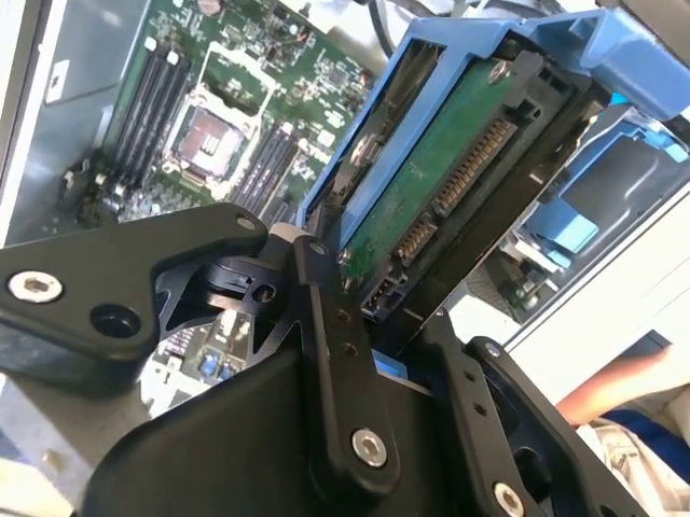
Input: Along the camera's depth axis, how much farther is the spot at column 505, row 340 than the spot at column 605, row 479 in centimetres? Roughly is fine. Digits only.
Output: 29
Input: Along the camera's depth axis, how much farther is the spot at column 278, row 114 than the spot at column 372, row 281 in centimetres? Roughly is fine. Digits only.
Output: 30
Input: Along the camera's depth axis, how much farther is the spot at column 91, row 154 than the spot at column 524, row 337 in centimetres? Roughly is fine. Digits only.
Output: 7
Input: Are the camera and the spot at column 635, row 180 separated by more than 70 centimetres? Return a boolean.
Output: False
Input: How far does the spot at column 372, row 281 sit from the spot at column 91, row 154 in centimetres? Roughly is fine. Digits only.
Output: 43
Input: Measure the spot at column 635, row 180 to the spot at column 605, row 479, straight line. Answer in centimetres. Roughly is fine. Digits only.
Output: 33
